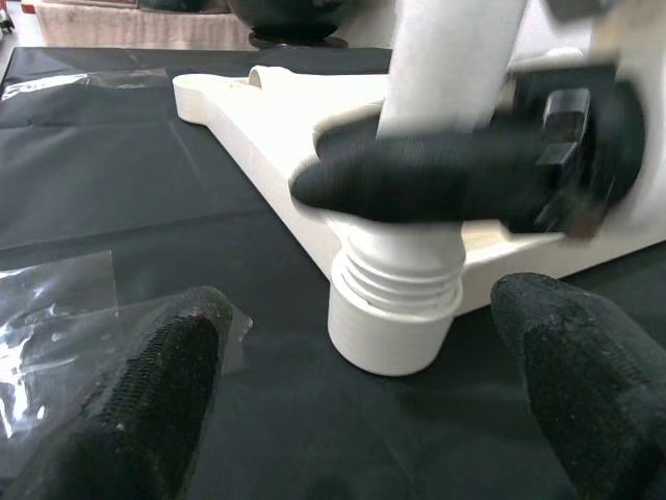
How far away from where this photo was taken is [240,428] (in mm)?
169

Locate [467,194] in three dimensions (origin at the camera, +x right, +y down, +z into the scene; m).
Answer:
(0.032, -0.013, 0.104)

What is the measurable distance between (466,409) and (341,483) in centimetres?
6.4

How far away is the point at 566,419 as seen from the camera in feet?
0.239

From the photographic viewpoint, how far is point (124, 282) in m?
0.230

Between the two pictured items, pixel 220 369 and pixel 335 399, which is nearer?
pixel 220 369

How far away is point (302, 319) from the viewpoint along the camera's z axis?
0.219 m

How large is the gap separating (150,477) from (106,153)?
35.1 cm

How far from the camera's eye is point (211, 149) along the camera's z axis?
1.258 feet

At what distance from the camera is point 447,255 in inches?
6.00

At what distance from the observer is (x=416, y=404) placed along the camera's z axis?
0.186 meters

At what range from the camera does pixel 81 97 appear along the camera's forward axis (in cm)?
44.7

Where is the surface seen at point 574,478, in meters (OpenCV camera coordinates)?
(0.041, 0.039, 0.073)

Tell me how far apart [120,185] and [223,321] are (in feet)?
0.880

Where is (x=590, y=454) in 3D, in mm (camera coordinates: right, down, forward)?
(41, 33, 68)

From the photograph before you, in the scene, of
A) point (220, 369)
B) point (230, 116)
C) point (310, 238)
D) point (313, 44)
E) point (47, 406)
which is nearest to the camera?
point (220, 369)

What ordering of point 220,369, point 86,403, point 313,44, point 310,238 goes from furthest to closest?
point 313,44, point 310,238, point 220,369, point 86,403

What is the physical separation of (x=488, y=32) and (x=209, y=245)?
0.674ft

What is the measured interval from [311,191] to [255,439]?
10.6cm

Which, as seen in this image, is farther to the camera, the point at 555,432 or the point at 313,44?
the point at 313,44

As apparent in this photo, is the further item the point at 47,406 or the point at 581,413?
the point at 47,406

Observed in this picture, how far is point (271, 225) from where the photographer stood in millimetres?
288

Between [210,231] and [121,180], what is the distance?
3.98 inches
